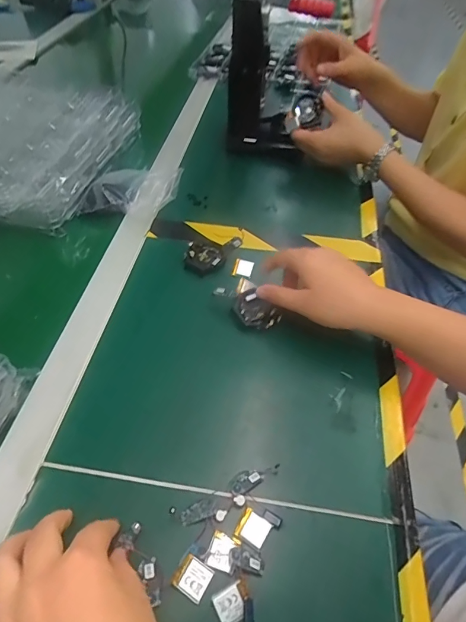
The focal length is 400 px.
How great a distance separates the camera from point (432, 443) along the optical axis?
1.120 m

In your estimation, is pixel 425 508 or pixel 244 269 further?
pixel 425 508

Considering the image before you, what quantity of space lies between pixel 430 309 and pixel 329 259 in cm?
10.3

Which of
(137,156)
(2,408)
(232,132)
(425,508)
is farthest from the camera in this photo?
(425,508)

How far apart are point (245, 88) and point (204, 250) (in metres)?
0.280

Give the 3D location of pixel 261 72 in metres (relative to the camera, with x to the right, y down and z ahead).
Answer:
(0.042, -0.349, 0.587)

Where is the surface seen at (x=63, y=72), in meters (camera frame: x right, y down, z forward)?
(-0.523, -0.734, 1.236)

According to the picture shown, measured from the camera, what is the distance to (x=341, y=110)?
584 millimetres

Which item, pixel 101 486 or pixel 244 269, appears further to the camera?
pixel 244 269

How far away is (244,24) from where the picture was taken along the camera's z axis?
536mm

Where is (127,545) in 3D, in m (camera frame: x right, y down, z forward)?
(-0.077, 0.170, 0.291)

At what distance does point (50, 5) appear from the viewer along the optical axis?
1.139m

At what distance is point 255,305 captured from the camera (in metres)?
0.438

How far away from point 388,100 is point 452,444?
900 millimetres

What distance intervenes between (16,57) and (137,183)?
65.5 cm

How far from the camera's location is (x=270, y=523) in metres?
0.301

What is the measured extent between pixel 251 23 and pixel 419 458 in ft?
3.606

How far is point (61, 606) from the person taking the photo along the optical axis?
0.202m

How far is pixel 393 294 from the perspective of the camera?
377 mm

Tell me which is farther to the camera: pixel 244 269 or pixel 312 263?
pixel 244 269

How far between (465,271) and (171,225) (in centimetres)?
47.5

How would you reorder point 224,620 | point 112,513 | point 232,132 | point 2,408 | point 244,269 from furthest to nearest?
1. point 232,132
2. point 244,269
3. point 2,408
4. point 112,513
5. point 224,620

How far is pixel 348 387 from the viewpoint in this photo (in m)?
0.389
